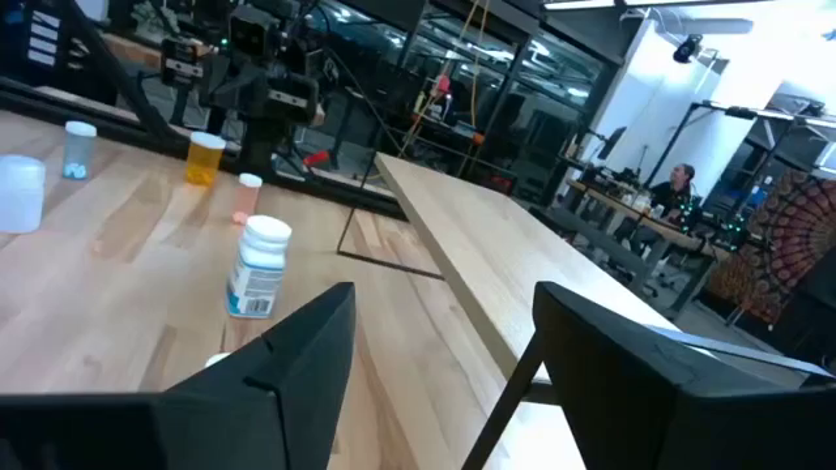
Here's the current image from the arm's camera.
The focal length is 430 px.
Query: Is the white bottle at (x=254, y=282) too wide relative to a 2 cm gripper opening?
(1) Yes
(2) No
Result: 1
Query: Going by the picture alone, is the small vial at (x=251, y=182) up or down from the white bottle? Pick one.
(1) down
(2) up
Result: 2
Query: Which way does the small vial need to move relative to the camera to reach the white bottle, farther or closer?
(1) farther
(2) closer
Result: 2
